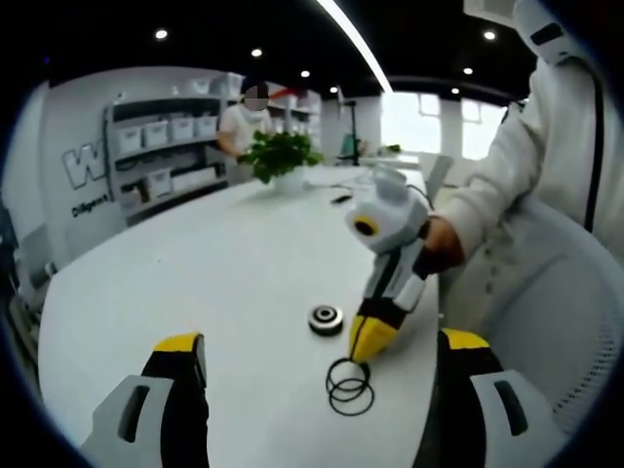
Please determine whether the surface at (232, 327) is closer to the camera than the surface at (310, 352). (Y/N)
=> N.
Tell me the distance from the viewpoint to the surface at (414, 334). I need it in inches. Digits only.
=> 8.7
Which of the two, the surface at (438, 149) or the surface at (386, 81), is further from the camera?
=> surface at (438, 149)
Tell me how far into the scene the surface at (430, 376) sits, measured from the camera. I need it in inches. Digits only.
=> 6.4
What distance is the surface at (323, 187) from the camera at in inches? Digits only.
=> 40.2
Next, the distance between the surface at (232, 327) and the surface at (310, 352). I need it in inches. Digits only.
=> 4.5
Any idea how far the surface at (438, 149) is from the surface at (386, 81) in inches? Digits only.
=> 82.3
